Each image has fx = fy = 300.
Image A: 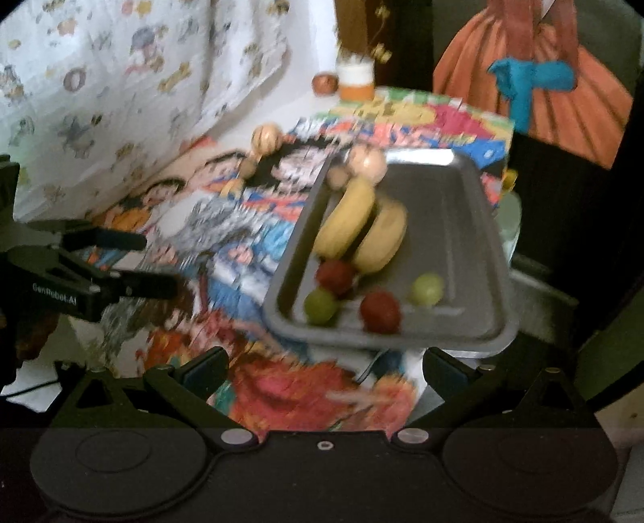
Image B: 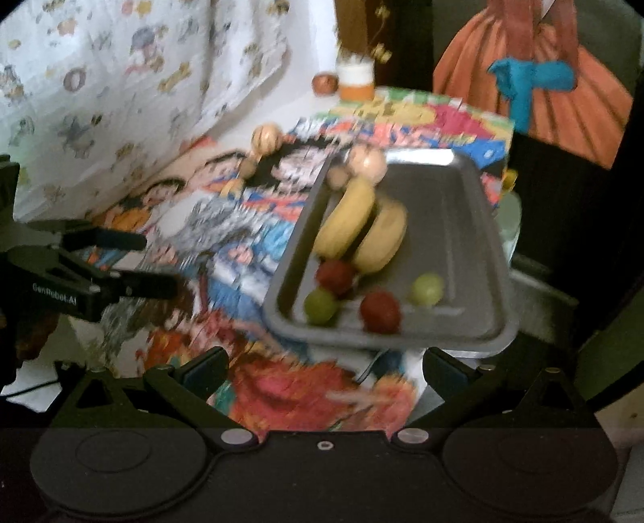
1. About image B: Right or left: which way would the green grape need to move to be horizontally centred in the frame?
left
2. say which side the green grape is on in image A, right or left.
right
